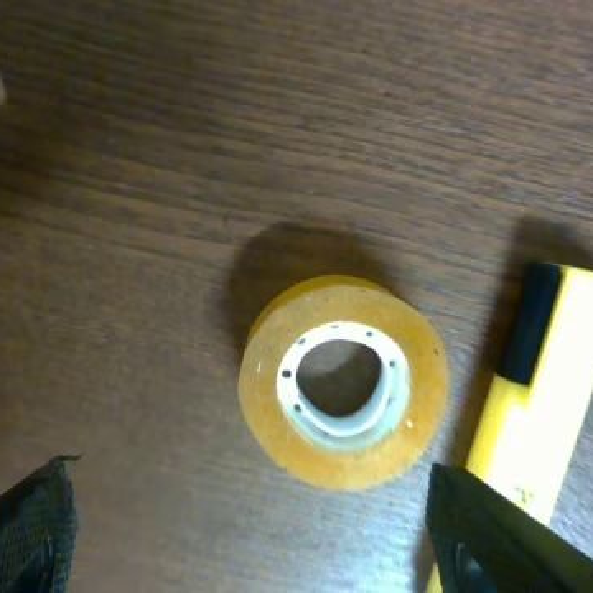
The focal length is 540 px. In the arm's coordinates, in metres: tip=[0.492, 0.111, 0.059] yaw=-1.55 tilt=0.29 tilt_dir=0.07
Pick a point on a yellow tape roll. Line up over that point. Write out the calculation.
Yellow tape roll: at (350, 452)
Spot straight below the gripper: (258, 400)
Error right in the picture ≈ 0.025 m
Error up in the picture ≈ -0.015 m
Picture right, in the arm's axes = (cos(yaw), sin(yaw)) = (cos(-1.55), sin(-1.55)) = (0.021, -1.000)
Picture up, in the arm's axes = (-sin(yaw), cos(yaw)) = (1.000, 0.021)
Move = error right × picture right + error up × picture up = 0.025 × (0.021, -1.000) + (-0.015) × (1.000, 0.021) = (-0.014, -0.025) m
Target = tip + move = (0.492, 0.111) + (-0.014, -0.025) = (0.478, 0.086) m
Distance to move = √((-0.014)² + (-0.025)²) = 0.029 m
Lined up before moving (within 0.02 m)? 0.029 ≥ 0.02, so no
